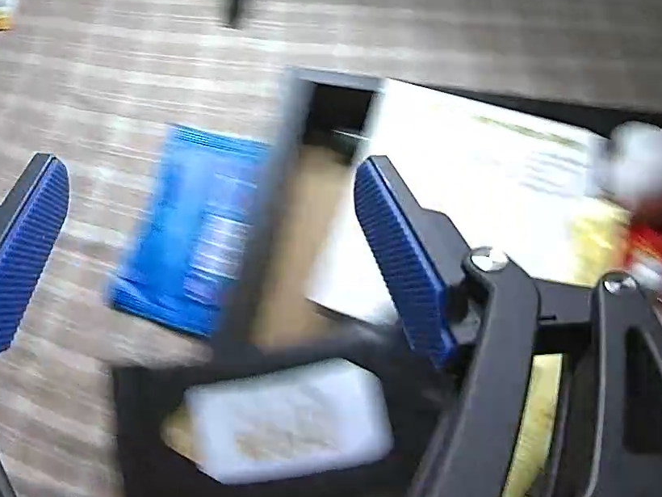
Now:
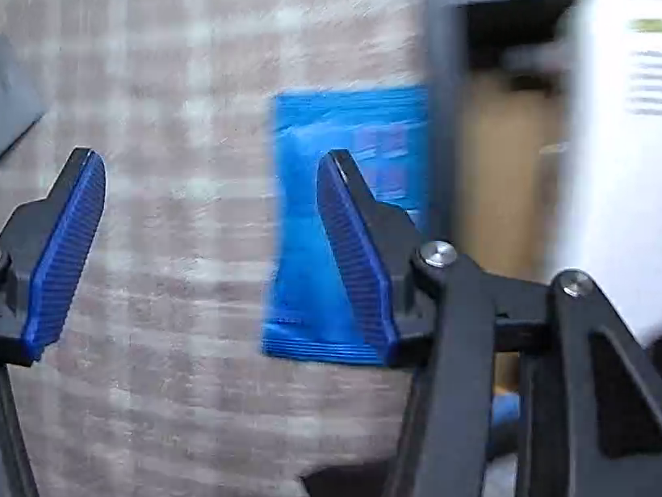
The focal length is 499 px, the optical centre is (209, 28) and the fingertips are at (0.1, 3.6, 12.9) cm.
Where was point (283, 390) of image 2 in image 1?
[111, 339]
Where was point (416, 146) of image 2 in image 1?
[257, 180]
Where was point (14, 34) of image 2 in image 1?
[5, 42]
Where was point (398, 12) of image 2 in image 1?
[274, 98]
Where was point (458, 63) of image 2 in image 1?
[293, 119]
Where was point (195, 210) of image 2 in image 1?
[92, 188]
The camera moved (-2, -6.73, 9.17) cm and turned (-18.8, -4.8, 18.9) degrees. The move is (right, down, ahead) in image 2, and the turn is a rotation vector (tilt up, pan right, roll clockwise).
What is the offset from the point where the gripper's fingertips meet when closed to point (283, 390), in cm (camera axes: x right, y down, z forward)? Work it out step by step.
Match in image 1: (111, 339)
Lens distortion: too large to triangulate
Depth by eye ≈ 16.9 cm
Right of the camera ≈ 3.2 cm
Down from the camera ≈ 15.4 cm
Offset = (right, down, depth) - fingertips = (3.2, 15.4, 16.9) - (0.1, 3.6, 12.9) = (3.1, 11.8, 4.0) cm
Between the fingers? no
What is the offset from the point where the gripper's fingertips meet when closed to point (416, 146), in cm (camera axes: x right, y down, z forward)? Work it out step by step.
Match in image 1: (257, 180)
Lens distortion: large, but it has little effect on this depth
Corrected for the turn = (257, 180) rotated by (18.8, 4.8, -18.9) degrees = (316, -14)
Shift in y = -14 - 146 = -160 px
Pixels from centre = -14 - 28 = -42 px
Depth = (focal length × move down - pixels from centre × move ahead) / shift = (499 × (-6.73) - (-42) × 9.17) / (-160) = (-3358.27 - (-385.14)) / (-160) = -2973.13 / (-160) = 18.6 cm
Right of the camera ≈ 8.4 cm
Down from the camera ≈ 4.8 cm
Offset = (right, down, depth) - fingertips = (8.4, 4.8, 18.6) - (0.1, 3.6, 12.9) = (8.3, 1.2, 5.7) cm
Between the fingers? no
